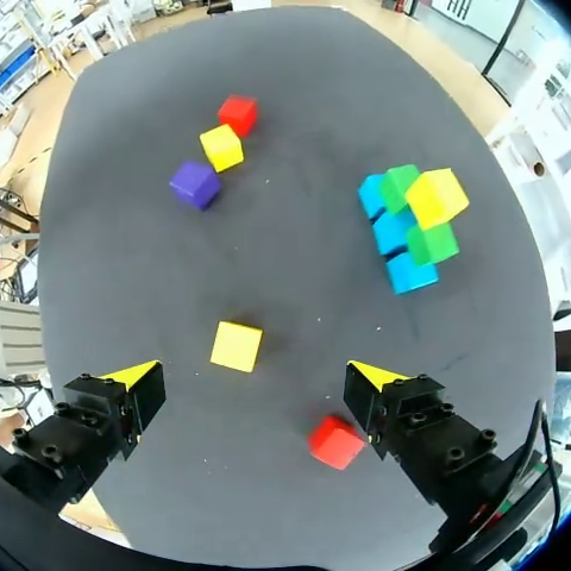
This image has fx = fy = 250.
The distance separating the green cube at [434, 244] and the yellow cube at [236, 345] is roughly 15.8 centimeters.
Of the purple cube at [196, 183] and the yellow cube at [236, 345], nearest the camera position is the yellow cube.
The true width of the yellow cube at [236, 345] is 2.9 centimeters.
